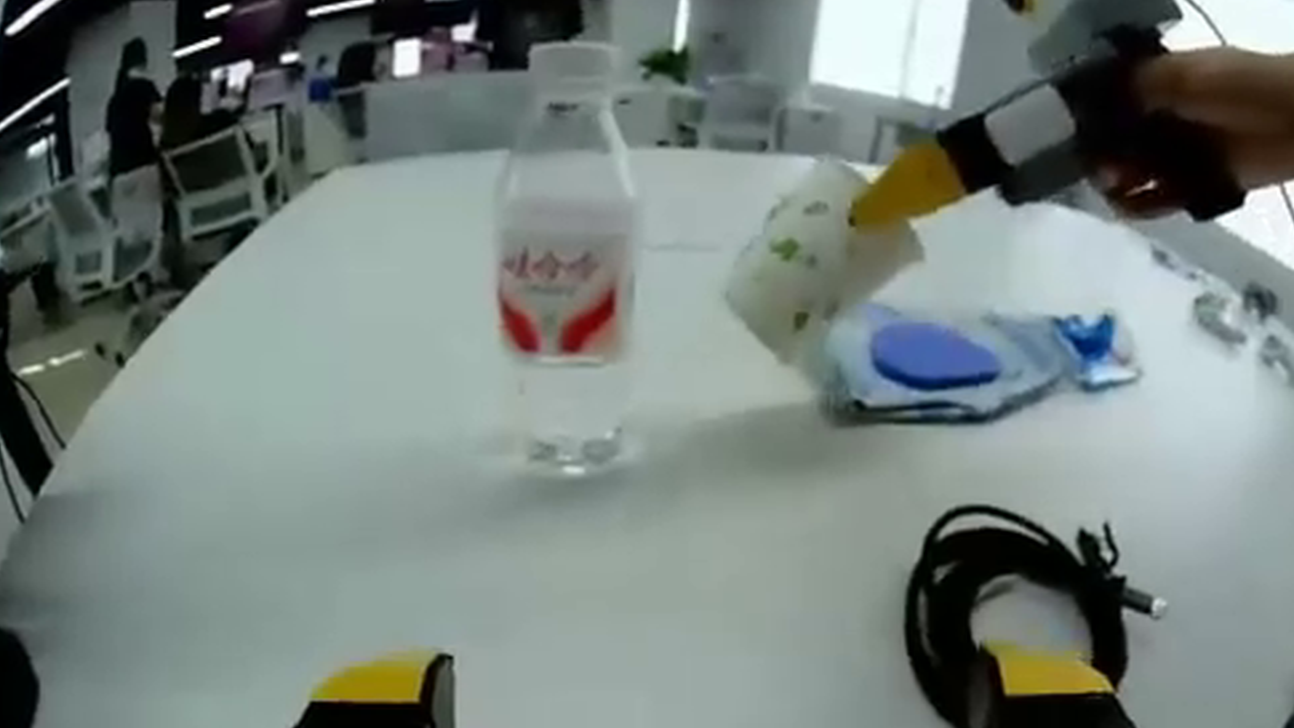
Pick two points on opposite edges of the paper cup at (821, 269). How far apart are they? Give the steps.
Physical size ≈ 5.5 cm
Edges: (769, 214), (855, 305)
Size in the image = √((855 - 769)² + (305 - 214)²) = 125 px
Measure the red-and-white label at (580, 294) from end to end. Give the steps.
Physical size ≈ 4.8 cm
Edges: (497, 291), (628, 297)
Size in the image = √((628 - 497)² + (297 - 291)²) = 131 px
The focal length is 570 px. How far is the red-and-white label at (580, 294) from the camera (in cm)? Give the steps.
Depth = focal length · physical size / size in the image = 570 · 4.8 / 131 = 20.9 cm
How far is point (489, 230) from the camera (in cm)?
52.8
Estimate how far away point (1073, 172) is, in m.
0.16
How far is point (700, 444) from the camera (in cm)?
27.8
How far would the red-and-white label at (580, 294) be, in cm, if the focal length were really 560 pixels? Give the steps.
Depth = focal length · physical size / size in the image = 560 · 4.8 / 131 = 20.5 cm
